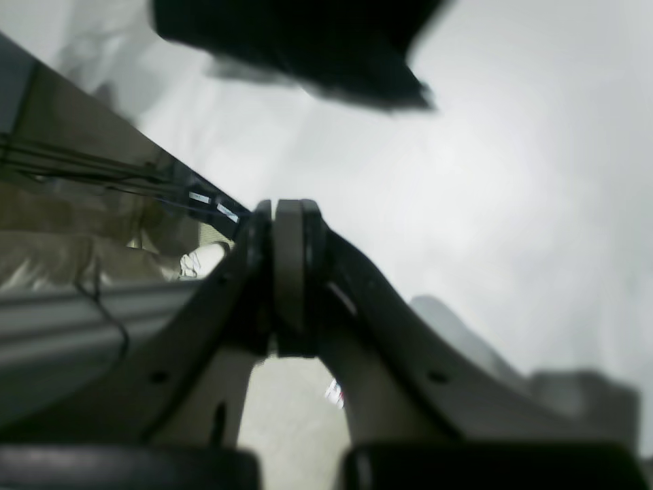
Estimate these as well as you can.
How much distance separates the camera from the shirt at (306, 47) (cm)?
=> 30.6 cm.
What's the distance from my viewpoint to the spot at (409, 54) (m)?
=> It's roughly 0.280 m from the lens.
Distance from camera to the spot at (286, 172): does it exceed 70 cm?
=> No.
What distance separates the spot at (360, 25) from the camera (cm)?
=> About 29.3 cm.
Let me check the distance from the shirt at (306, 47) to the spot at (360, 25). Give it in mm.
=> 46 mm
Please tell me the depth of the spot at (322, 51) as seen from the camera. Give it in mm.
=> That's 301 mm.
